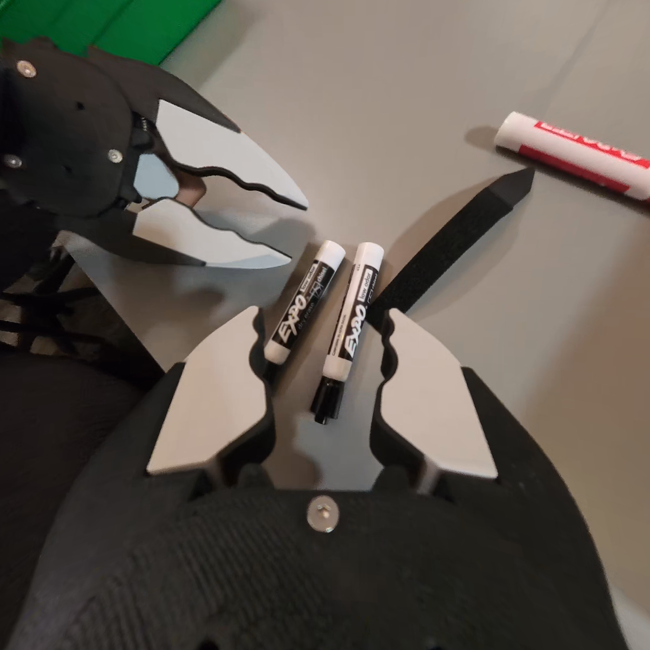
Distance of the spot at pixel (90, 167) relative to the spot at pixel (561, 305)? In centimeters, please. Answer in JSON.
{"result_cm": 26.9}
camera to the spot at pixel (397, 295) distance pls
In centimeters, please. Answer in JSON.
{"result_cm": 17.8}
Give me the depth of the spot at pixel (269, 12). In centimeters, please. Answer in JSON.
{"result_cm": 30.0}
